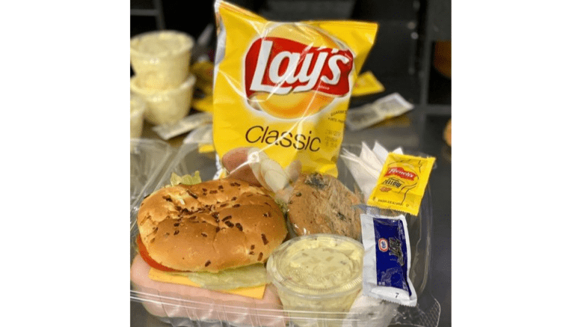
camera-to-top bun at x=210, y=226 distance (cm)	75.8
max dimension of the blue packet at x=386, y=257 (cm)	7.5
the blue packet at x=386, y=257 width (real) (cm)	3.7
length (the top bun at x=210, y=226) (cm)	11.8
